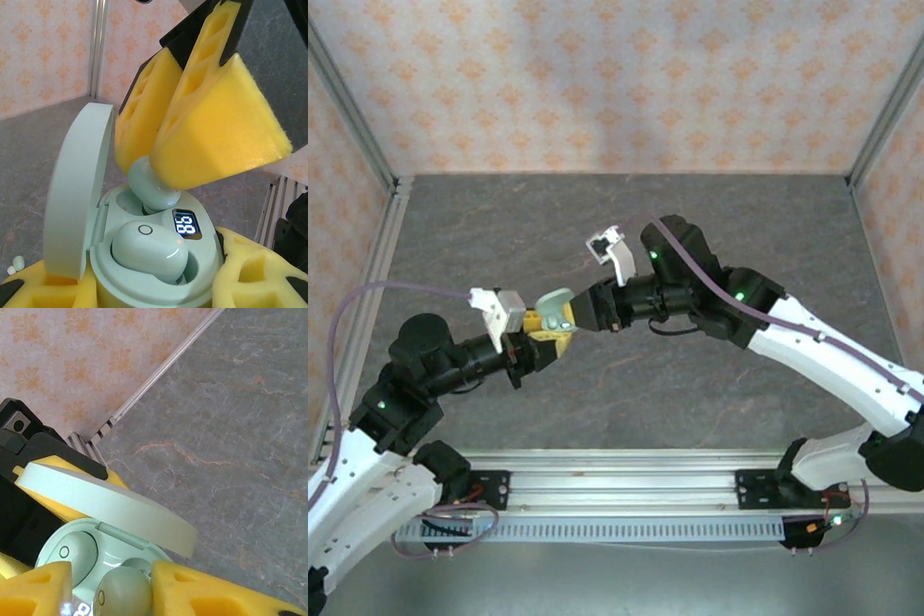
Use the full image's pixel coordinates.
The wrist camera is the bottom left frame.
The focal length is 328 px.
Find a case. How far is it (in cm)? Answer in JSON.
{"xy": [126, 544], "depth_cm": 10.7}
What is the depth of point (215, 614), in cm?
7.2
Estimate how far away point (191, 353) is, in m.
0.591
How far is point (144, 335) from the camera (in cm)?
65.5
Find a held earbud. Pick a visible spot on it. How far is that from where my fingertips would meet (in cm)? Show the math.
Where the fingertips would meet: at (113, 576), depth ≈ 9.3 cm
Held earbud: at (121, 600), depth ≈ 8.6 cm
Forward = object depth - fingertip depth = 8.6 - 9.3 = -0.7 cm
Right of the fingertips ≈ 0.2 cm
Down from the fingertips ≈ 0.3 cm
Straight-line distance = √(forward² + right² + down²) = √((-0.7)² + 0.2² + 0.3²) = 0.8 cm
